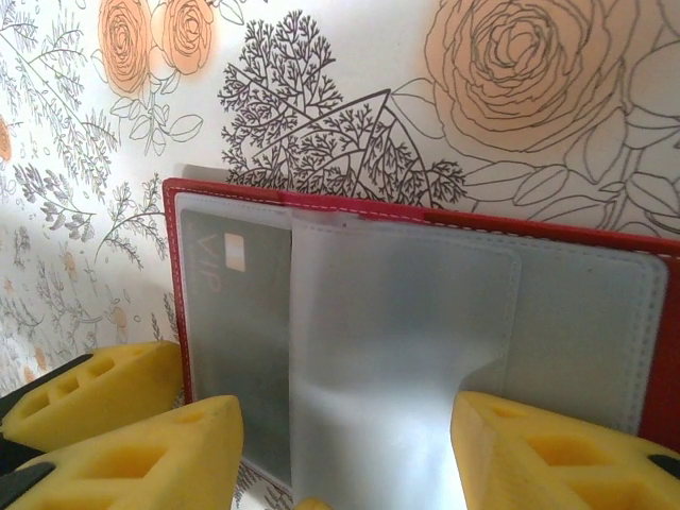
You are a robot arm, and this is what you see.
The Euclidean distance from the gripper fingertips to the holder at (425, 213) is 48 millimeters.
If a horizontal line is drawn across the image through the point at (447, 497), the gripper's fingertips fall above it.
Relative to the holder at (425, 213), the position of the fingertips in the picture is lower.
